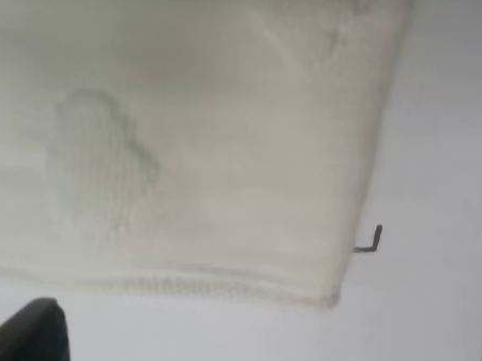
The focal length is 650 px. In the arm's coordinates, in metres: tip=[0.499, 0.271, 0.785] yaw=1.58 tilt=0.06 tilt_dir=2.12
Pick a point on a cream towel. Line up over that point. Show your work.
Cream towel: pixel (150, 85)
Where the gripper would land: (252, 207)
Error right in the image ≈ -0.025 m
Error up in the image ≈ 0.034 m
Image right, in the arm's axes = (cos(yaw), sin(yaw)) = (cos(1.58), sin(1.58)) = (-0.009, 1.000)
Image up, in the arm's axes = (-sin(yaw), cos(yaw)) = (-1.000, -0.009)
Move = error right · image right + error up · image up = -0.025 · (-0.009, 1.000) + 0.034 · (-1.000, -0.009) = (-0.034, -0.025) m
Goal = tip + move = (0.499, 0.271) + (-0.034, -0.025) = (0.465, 0.246) m
Distance to move = √((-0.034)² + (-0.025)²) = 0.042 m
Lined up before moving (within 0.02 m)? 0.042 ≥ 0.02, so no
